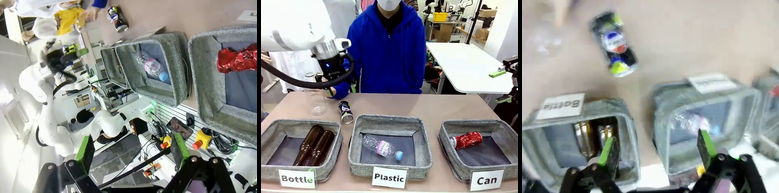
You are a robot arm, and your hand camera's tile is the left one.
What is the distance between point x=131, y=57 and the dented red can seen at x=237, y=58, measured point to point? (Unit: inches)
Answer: approx 18.4 inches
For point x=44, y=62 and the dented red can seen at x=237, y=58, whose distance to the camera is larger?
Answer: It's point x=44, y=62.
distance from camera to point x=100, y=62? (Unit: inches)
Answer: That's 89.7 inches.
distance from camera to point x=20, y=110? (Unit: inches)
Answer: 106.6 inches, roughly.
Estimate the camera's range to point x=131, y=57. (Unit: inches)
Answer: That's 24.8 inches.
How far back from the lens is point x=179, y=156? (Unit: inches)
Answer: Roughly 4.1 inches from the viewpoint.
